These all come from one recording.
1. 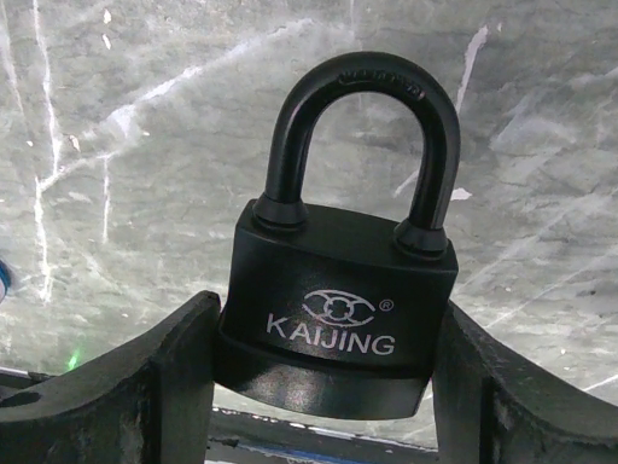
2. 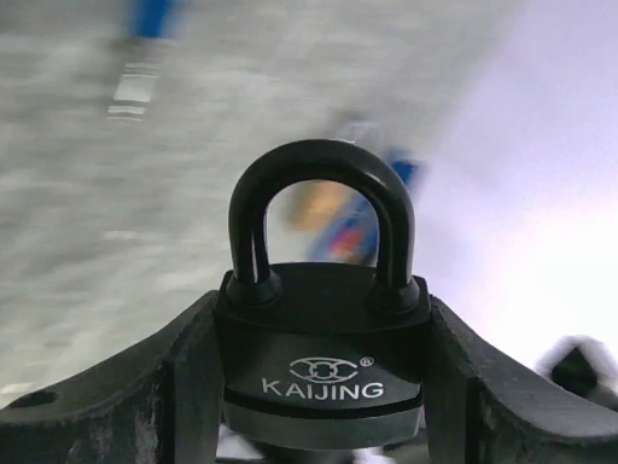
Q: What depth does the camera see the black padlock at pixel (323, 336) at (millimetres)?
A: ~119 mm
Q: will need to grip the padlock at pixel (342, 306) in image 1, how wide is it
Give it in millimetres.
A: ~53 mm
